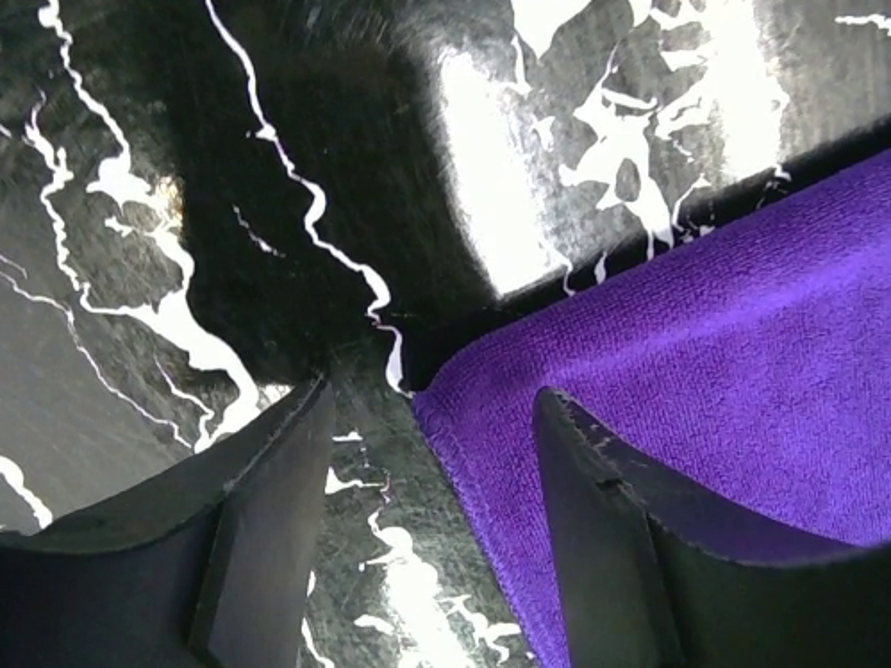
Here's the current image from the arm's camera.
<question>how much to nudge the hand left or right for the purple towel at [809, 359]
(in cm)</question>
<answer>9.0 cm to the right</answer>
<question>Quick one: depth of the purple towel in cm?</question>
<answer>16.6 cm</answer>
